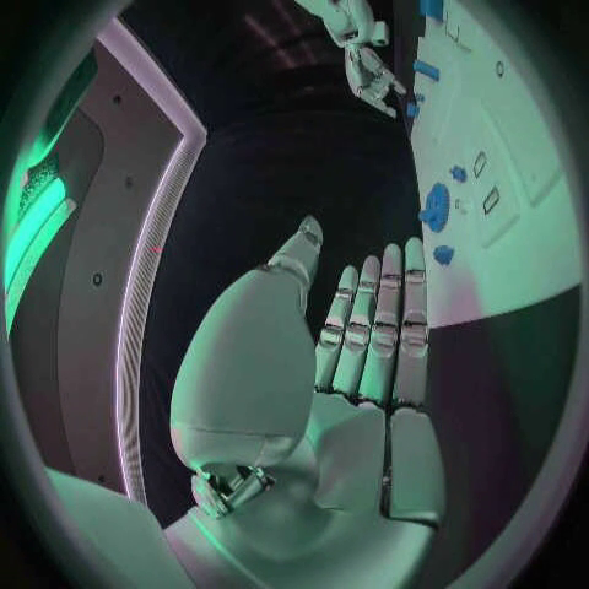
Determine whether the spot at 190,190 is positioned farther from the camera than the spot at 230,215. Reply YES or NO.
YES
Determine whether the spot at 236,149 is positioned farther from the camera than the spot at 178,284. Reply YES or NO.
YES
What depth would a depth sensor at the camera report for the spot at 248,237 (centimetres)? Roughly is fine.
approx. 86 cm
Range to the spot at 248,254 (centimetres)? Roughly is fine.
approx. 83 cm
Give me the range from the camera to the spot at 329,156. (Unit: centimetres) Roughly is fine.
approx. 85 cm
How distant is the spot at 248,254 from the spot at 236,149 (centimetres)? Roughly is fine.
approx. 88 cm
